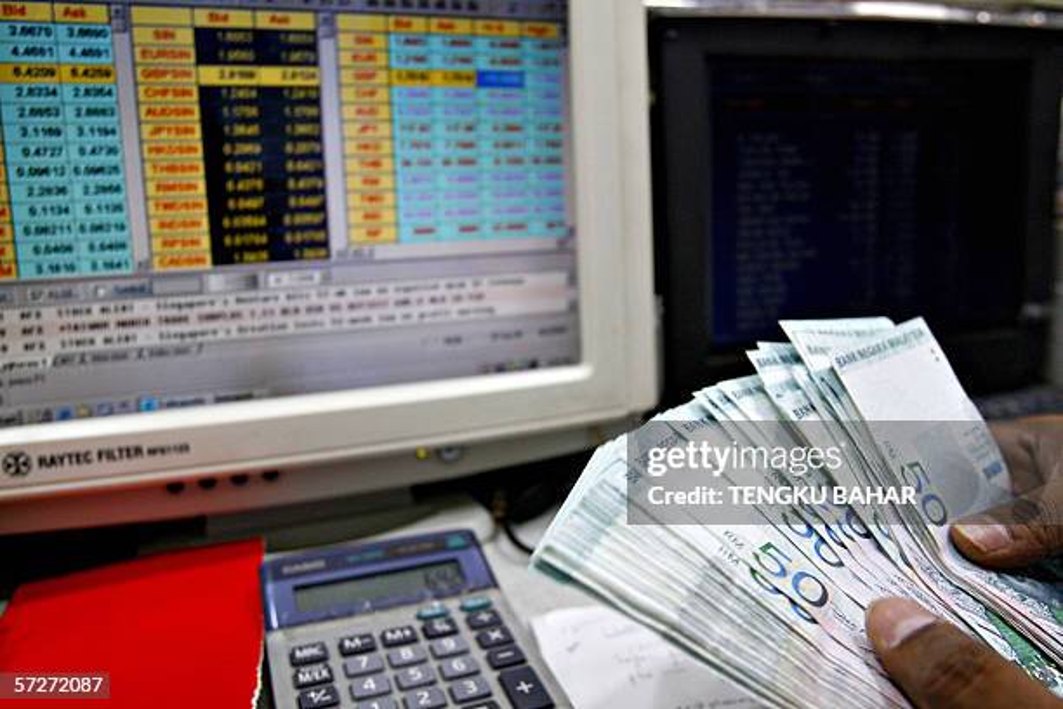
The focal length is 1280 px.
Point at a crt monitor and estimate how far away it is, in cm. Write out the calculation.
Position in the image: (855, 186)
Endpoints: (657, 172), (1053, 200)
Apparent size = sqrt((1053 - 657)^2 + (200 - 172)^2) = 397 px
Real size ≈ 35.0 cm
Distance = focal length * real size / apparent size = 1280 * 35.0 / 397 = 112.8 cm
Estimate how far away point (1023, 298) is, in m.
1.208
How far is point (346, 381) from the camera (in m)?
0.970
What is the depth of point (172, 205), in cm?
90.5
